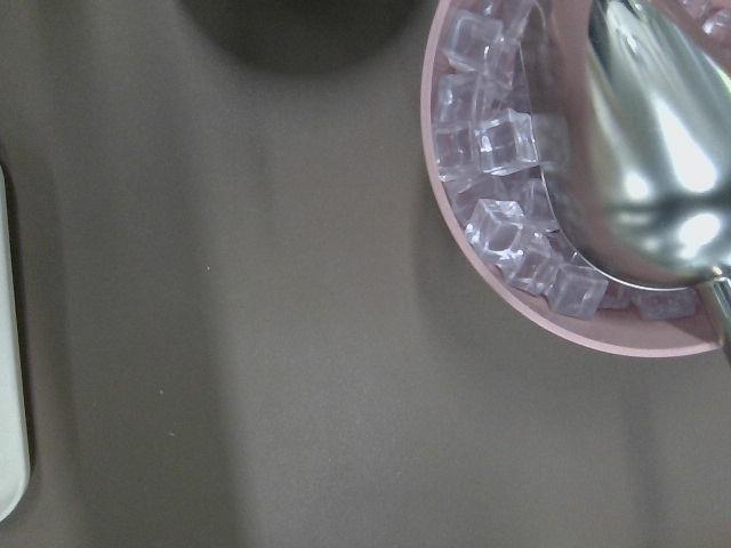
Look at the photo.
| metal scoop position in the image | x=652, y=171 |
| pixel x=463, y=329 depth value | 30.6 centimeters. |
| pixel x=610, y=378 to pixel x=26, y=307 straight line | 33.6 centimeters. |
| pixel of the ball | Ball not visible. |
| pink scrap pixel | Not in the image. |
